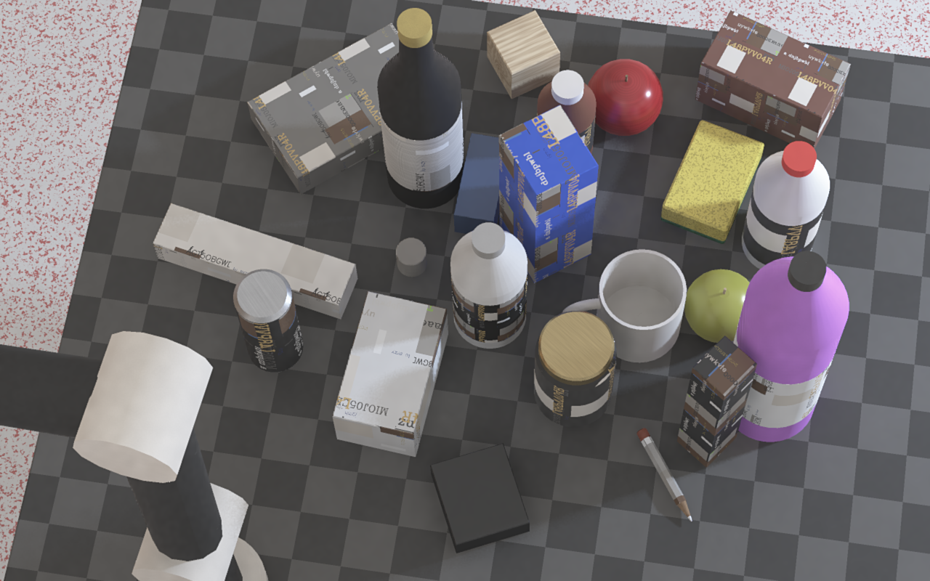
### Is the separation between the point at (731, 188) and the camera under 3 m?
[A] No
[B] Yes
[B]

### For the log: distance between the box at (479, 498) and the point at (731, 188)?
[A] 0.23 m
[B] 0.39 m
[B]

### How much distance separates the camera from the box at (479, 498)?
[A] 0.99 m
[B] 0.46 m
[C] 2.10 m
[D] 0.22 m
[C]

### In terms of distance to the camera, which is greater: the point at (812, 33) or the point at (777, 84)?
[A] the point at (812, 33)
[B] the point at (777, 84)
[A]

### Any idea how far the point at (580, 120) is from the point at (777, 84)?
[A] 0.14 m
[B] 0.20 m
[B]

